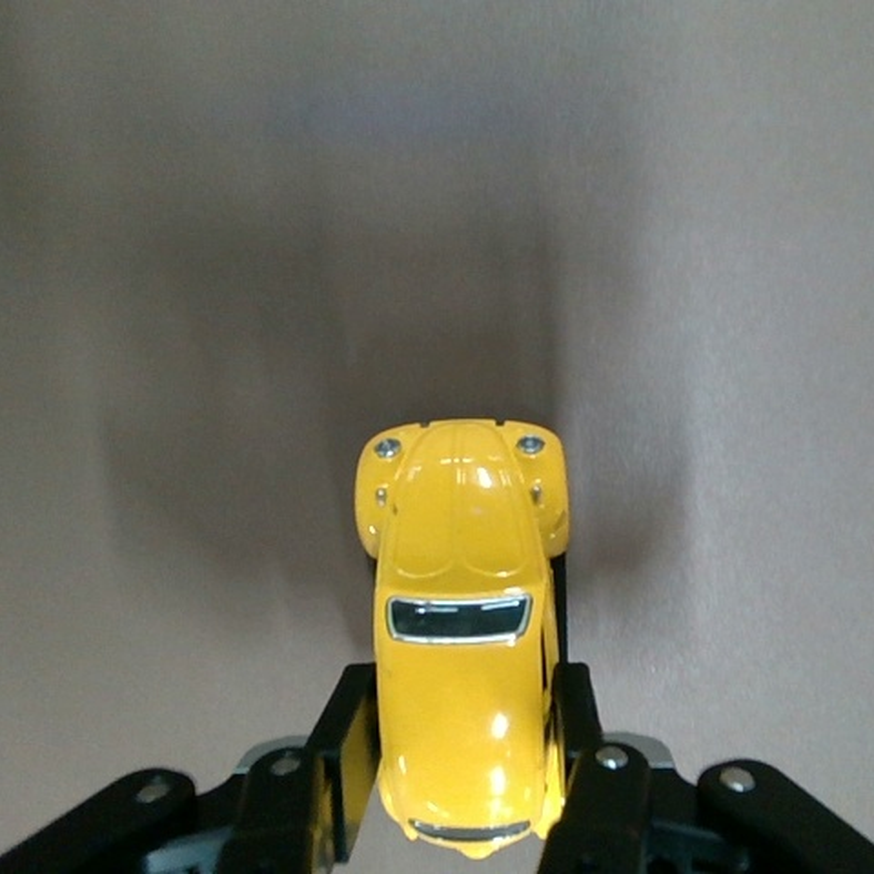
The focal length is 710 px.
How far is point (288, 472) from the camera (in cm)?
16.8
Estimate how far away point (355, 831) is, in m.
0.130
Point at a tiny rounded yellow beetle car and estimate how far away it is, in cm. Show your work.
Position in the image: (463, 514)
Edge pixels: (374, 638), (558, 638)
Span in pixels = 558 − 374 = 184 px
Physical span ≈ 3.8 cm
Distance from the camera = focal length × physical span / span in pixels = 710 × 3.8 / 184 = 14.7 cm
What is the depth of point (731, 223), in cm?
15.6
